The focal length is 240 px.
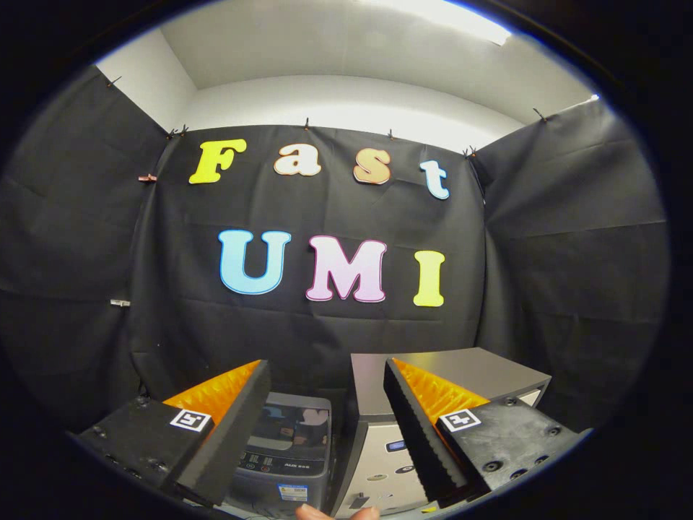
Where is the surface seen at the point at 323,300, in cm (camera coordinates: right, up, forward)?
(-9.7, -19.1, 96.7)

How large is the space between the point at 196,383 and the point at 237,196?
101.6 centimetres

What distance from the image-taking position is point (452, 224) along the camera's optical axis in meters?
1.142

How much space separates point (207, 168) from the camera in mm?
949

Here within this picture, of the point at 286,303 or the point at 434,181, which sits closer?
the point at 286,303

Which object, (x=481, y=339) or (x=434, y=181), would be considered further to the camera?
(x=434, y=181)

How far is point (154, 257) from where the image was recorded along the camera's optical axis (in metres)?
0.840

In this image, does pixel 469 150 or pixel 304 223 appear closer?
pixel 304 223

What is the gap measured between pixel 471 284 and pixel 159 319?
60.15 inches

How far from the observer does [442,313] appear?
3.410 ft

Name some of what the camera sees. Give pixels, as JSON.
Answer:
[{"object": "person", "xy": [314, 513]}]

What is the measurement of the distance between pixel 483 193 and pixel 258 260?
128.6 cm

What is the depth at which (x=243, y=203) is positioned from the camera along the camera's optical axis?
964mm

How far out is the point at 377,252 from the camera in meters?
1.054

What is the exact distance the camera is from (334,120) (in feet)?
3.743

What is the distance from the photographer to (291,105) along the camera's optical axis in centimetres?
109.9

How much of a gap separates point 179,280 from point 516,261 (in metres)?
1.560

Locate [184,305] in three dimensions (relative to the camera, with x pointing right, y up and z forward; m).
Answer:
(-0.697, -0.217, 0.830)
